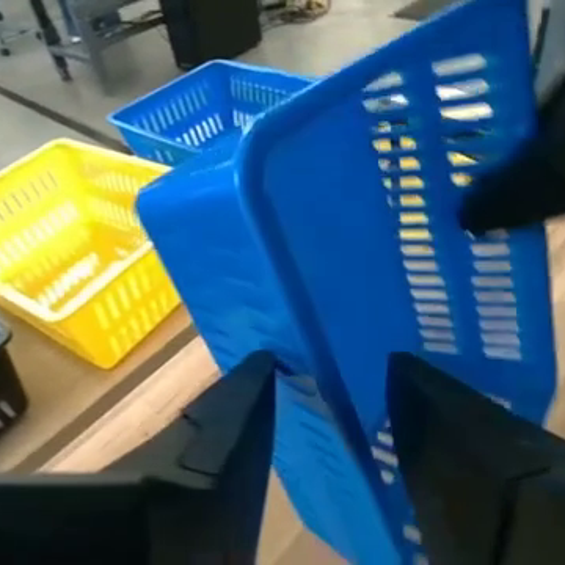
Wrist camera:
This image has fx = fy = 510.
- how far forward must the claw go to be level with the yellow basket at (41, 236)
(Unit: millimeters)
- 244 millimeters.
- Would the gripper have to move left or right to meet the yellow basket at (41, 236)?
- Left.
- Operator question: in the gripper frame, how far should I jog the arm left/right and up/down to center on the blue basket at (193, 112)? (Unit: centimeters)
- 8.9 centimeters left, 4.9 centimeters up.
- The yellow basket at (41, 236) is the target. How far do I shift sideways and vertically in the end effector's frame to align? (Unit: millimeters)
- 186 millimeters left, 31 millimeters down.
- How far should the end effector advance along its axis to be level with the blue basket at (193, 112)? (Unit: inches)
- 12.6 inches.
